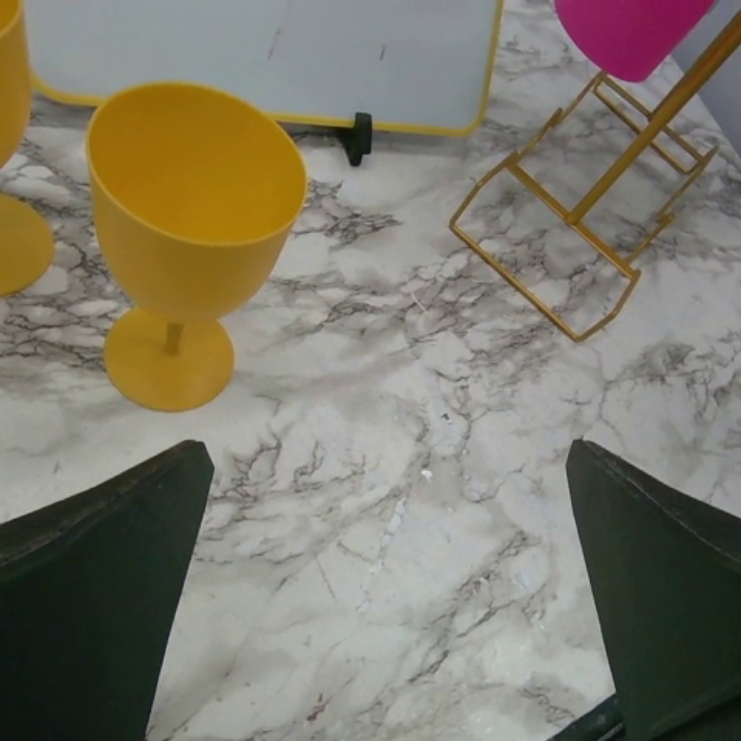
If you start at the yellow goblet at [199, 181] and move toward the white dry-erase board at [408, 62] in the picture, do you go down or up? Up
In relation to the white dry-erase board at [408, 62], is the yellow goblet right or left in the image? Left
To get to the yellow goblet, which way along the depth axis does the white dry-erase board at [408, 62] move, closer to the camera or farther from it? Closer
